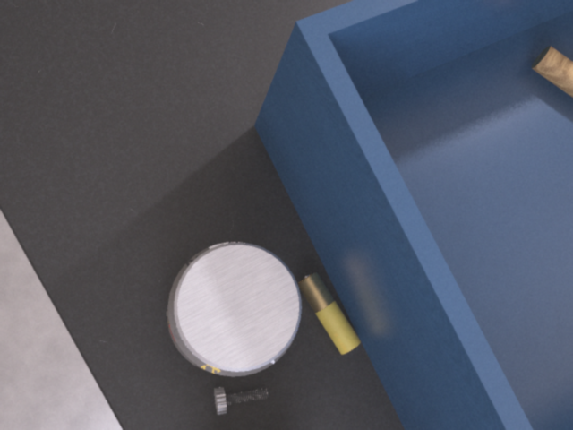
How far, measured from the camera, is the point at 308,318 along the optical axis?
495 millimetres

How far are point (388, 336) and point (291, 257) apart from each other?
10.7cm

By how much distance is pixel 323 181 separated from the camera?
42.6 cm

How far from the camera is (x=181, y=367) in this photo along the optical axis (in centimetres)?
46.9

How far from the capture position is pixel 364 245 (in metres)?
0.41

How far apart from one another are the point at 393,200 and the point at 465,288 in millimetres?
211

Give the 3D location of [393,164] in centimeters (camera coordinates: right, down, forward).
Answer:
(6.0, -2.9, 35.1)

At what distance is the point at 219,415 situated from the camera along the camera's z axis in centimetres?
46.7

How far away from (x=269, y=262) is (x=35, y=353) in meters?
1.07

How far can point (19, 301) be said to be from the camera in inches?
51.96

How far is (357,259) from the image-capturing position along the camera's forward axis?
1.407 ft

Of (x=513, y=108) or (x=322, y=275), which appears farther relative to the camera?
(x=513, y=108)

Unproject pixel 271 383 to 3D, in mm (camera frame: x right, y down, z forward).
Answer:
(-11, 130, 479)

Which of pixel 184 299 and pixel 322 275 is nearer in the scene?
pixel 184 299

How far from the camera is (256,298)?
0.40 meters

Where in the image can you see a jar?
[234, 309]

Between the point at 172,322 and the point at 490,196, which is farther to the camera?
the point at 490,196

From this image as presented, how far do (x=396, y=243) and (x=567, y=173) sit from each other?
11.33 inches
